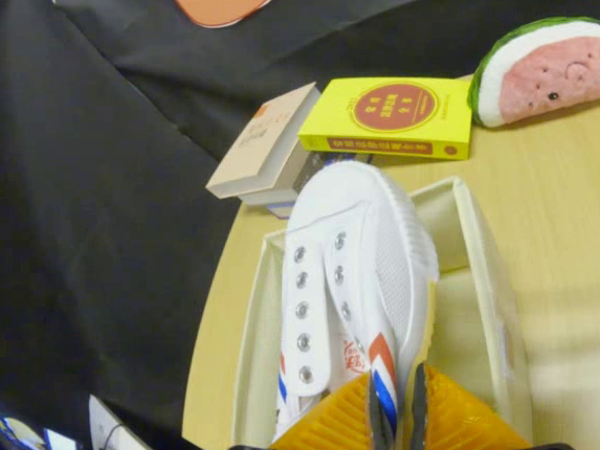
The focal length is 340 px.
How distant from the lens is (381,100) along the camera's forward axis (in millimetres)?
509

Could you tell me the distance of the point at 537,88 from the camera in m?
0.334

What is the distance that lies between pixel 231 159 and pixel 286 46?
0.353 meters

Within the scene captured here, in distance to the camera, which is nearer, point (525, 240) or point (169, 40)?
point (525, 240)

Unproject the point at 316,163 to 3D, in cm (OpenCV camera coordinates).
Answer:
(2.5, -11.7, 56.0)

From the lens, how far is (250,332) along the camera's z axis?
25.5 centimetres

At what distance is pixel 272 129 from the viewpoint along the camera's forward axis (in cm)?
60.3

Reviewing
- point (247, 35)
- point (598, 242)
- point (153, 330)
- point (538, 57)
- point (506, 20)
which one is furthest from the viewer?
point (153, 330)

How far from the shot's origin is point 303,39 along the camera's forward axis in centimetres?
67.9

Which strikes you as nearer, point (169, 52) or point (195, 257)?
point (169, 52)

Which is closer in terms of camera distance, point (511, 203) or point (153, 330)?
point (511, 203)

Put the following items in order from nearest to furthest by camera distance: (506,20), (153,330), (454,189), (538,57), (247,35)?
(454,189) < (538,57) < (506,20) < (247,35) < (153,330)

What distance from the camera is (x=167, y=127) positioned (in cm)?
95.2

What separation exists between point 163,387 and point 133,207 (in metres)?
0.615

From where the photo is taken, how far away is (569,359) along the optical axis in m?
0.208

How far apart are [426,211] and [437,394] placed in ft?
0.546

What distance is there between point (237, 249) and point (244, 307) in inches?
6.35

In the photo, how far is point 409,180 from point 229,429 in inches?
19.83

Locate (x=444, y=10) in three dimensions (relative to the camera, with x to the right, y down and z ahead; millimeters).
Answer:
(252, -515, 515)

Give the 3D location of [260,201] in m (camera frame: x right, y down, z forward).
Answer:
(-0.074, -0.048, 0.614)

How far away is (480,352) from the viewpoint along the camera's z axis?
0.849 feet

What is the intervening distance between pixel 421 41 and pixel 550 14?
0.983 ft

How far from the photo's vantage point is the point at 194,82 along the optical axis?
33.48 inches
